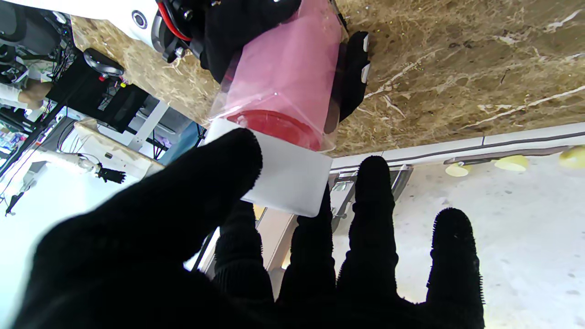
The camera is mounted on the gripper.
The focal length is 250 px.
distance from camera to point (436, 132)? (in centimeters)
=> Point (436, 132) sits about 50.9 centimeters away.
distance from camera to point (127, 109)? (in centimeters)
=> Point (127, 109) sits about 217.8 centimeters away.
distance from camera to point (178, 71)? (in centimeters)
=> Point (178, 71) sits about 59.8 centimeters away.
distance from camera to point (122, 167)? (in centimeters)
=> Point (122, 167) sits about 221.1 centimeters away.
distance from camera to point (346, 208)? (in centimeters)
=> Point (346, 208) sits about 63.3 centimeters away.
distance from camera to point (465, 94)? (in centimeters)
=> Point (465, 94) sits about 40.4 centimeters away.
